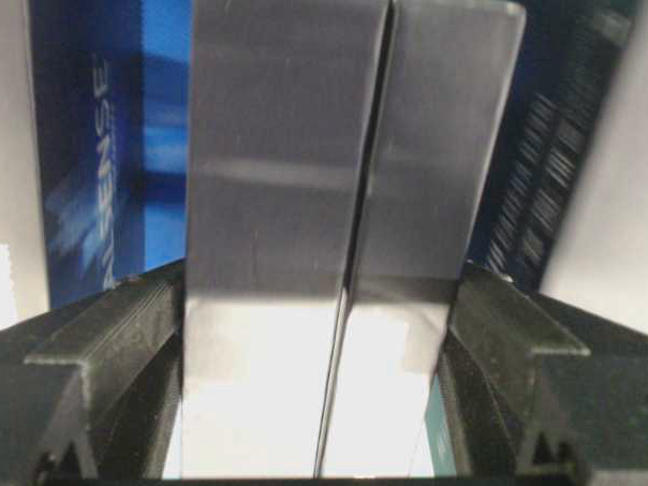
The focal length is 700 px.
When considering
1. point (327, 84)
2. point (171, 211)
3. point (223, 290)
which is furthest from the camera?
point (171, 211)

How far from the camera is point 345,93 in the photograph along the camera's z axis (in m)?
0.117

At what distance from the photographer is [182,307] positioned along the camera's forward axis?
144mm

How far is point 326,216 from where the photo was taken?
0.128 meters

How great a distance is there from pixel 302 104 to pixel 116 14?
84 millimetres

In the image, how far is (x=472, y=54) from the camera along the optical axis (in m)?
0.114

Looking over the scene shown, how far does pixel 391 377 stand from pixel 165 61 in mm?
120

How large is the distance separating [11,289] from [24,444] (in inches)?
2.79

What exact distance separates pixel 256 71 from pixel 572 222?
67mm

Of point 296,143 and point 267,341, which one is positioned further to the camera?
point 267,341

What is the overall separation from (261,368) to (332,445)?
0.027 m

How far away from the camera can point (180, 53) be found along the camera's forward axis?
0.208 metres

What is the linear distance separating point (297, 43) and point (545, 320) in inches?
2.31

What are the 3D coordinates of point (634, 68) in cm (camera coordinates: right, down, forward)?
(5.4, -3.0, 12.2)

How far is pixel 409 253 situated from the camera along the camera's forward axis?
0.132m

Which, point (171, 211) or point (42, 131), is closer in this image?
point (42, 131)

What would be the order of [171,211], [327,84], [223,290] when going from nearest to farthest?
[327,84], [223,290], [171,211]

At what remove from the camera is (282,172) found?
0.123 metres

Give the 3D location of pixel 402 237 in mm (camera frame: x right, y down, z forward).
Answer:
(15, -1, 130)

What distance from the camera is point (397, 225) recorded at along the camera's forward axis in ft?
0.423

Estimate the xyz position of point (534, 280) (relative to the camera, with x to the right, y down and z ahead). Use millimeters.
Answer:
(44, 8, 146)

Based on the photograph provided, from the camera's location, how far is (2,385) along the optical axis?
0.086m
